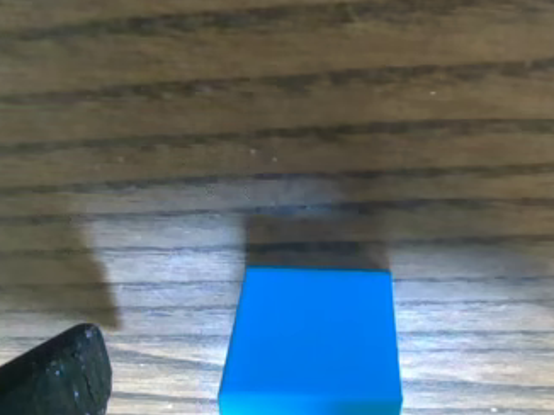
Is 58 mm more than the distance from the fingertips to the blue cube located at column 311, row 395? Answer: yes
